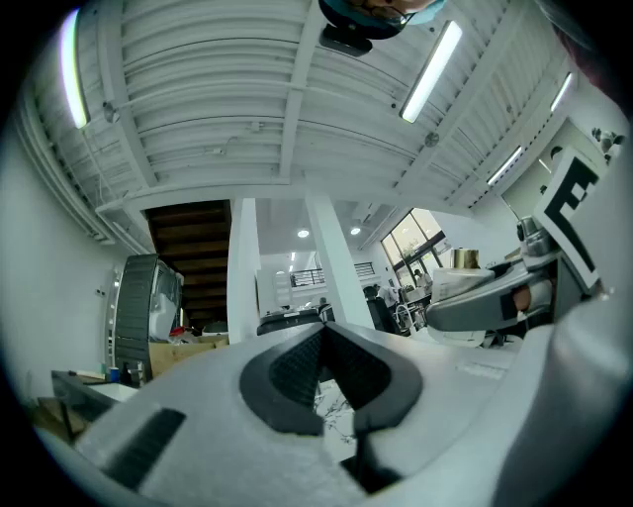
which farther the spot at pixel 262,242 or the spot at pixel 332,157 ... the spot at pixel 262,242
the spot at pixel 320,165 distance from viewpoint ... 1.71 m
the spot at pixel 309,137 camera distance ... 1.36 m
lens-to-spot at pixel 205,332 distance ... 1.38 m
the spot at pixel 413,315 depth from viewpoint ... 1.31 m
depth at the spot at pixel 392,129 ... 1.37 m
Euclidean distance the spot at pixel 205,332 to the spot at pixel 262,242 ... 5.33 m
